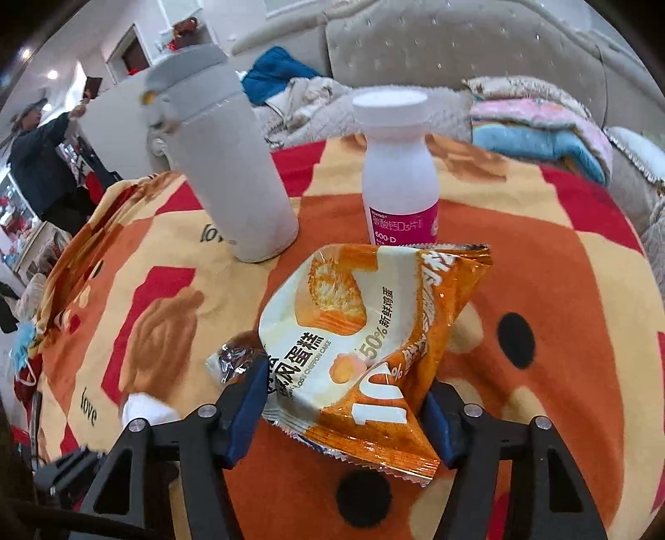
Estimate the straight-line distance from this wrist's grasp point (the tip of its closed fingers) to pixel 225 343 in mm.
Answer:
79

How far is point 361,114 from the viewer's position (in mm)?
104

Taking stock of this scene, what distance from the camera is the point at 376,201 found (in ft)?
0.460

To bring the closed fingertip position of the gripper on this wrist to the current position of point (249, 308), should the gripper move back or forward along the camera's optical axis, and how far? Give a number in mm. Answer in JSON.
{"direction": "forward", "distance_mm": 47}

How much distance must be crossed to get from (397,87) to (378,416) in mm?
1262

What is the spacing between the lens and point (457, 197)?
0.636 ft

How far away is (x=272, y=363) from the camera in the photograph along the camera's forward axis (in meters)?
0.112

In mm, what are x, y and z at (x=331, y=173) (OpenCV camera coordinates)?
(-3, -131, 253)

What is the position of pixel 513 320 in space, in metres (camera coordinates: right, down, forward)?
(0.107, 0.015, 0.126)

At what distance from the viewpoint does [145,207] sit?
371 millimetres

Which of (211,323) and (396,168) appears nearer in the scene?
(396,168)

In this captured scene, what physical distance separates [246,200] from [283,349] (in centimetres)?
10.7

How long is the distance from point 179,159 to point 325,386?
16.2 centimetres

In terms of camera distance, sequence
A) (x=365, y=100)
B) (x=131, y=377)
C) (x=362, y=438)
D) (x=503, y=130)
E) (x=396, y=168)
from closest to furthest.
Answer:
1. (x=362, y=438)
2. (x=365, y=100)
3. (x=396, y=168)
4. (x=131, y=377)
5. (x=503, y=130)

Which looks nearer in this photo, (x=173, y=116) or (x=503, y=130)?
(x=173, y=116)

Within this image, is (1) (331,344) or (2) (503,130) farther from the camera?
(2) (503,130)

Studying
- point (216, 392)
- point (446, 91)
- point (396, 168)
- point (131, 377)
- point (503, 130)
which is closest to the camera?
point (396, 168)

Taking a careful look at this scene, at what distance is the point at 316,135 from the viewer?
2.469 ft

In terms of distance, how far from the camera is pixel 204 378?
0.153 meters

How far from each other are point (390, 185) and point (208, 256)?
177 millimetres

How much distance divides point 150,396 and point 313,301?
15.6cm

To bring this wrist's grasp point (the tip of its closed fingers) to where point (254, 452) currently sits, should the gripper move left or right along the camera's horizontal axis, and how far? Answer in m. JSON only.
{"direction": "left", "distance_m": 0.046}

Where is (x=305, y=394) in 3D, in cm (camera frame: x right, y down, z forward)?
(-1.2, 4.0, 9.7)

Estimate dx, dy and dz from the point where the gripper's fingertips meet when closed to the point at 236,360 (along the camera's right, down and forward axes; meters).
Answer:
(-0.058, 0.002, 0.009)

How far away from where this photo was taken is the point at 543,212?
166 mm

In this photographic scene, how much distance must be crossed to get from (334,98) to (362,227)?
99.1 centimetres

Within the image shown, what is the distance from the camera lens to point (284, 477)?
109mm
